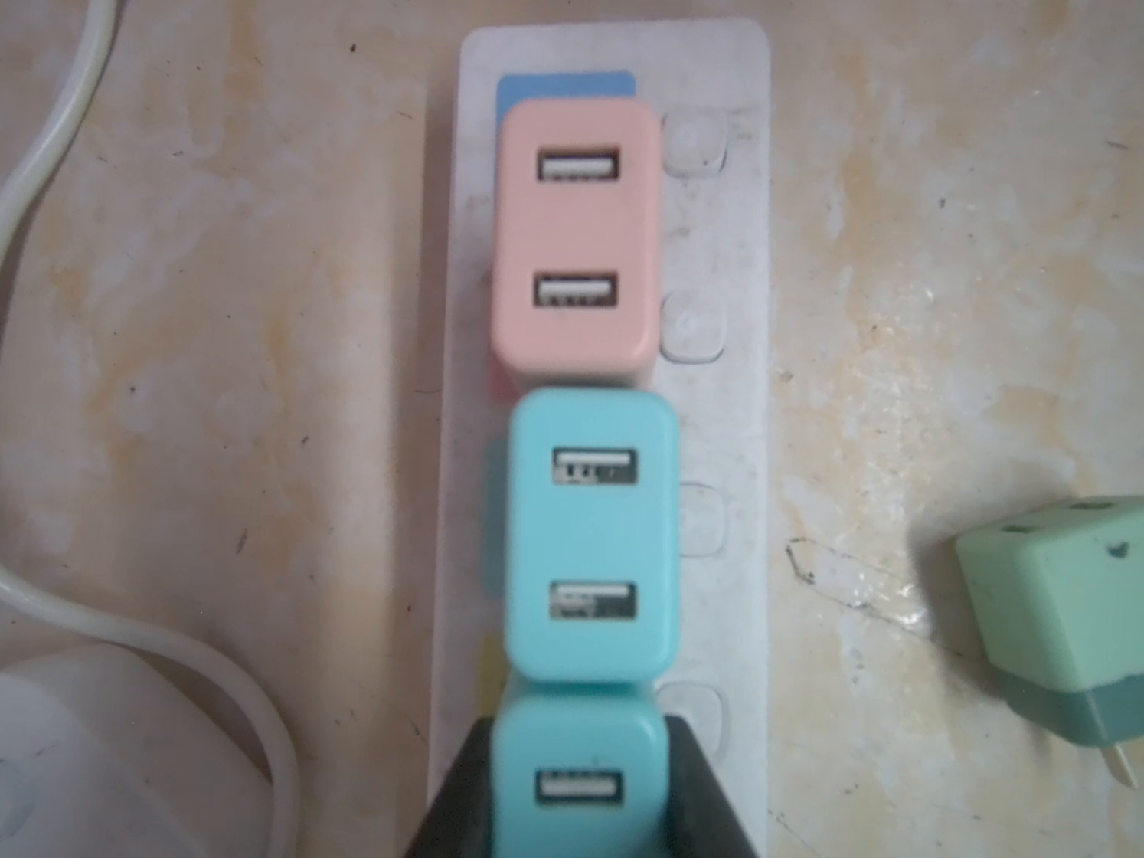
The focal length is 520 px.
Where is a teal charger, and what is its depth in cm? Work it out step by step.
Position in the image: (592, 442)
Opposite edges: (508, 534), (678, 536)
Size in pixels = √((678 - 508)² + (536 - 534)²) = 170 px
Actual size ≈ 2.5 cm
Depth = focal length × actual size / size in pixels = 520 × 2.5 / 170 = 7.6 cm
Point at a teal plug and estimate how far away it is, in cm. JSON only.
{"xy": [1102, 617], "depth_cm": 11.5}
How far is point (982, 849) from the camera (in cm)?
13.8
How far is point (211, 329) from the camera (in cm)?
16.1
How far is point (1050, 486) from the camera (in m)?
0.142
